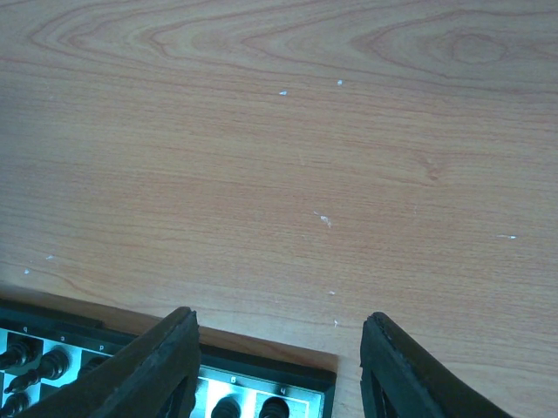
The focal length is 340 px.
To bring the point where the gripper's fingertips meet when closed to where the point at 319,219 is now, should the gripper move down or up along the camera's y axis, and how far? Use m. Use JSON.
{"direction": "up", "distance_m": 0.027}

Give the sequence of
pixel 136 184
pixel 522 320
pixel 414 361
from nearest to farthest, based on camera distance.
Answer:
pixel 414 361 → pixel 522 320 → pixel 136 184

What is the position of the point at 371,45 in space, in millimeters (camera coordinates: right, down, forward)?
(55, -98, 204)

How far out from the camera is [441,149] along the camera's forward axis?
198 millimetres

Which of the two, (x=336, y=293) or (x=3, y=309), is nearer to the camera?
(x=336, y=293)

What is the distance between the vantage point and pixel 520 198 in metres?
0.191

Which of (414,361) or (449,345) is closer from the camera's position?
(414,361)

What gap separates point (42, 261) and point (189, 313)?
0.235 metres

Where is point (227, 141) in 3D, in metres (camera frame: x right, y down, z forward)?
(-0.034, -0.044, 0.224)

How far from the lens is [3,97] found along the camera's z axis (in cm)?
25.9

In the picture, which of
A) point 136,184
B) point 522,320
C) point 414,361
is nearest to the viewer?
point 414,361

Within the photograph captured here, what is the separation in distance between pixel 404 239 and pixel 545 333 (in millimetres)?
92

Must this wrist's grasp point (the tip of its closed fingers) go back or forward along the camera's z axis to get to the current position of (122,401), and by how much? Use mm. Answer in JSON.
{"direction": "back", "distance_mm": 43}

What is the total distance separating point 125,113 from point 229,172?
8.8 cm

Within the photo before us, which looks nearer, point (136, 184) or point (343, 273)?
point (343, 273)

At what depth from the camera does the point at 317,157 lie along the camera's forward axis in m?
0.213

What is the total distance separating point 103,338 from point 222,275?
3.64 inches

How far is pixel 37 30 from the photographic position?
0.250m

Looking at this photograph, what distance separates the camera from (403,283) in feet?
0.674

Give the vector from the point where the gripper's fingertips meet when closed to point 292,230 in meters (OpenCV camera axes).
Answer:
(0.007, -0.020, 0.122)

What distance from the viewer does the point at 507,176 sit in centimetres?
19.2

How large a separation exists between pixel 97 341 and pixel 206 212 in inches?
4.54

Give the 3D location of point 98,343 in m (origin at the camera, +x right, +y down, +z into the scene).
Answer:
(-0.123, 0.092, 0.230)

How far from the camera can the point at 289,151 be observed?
0.216 metres

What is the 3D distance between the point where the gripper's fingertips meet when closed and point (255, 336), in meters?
0.141

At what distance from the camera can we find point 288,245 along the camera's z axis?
21.9 centimetres

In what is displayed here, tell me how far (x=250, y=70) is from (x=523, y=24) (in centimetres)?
15.8
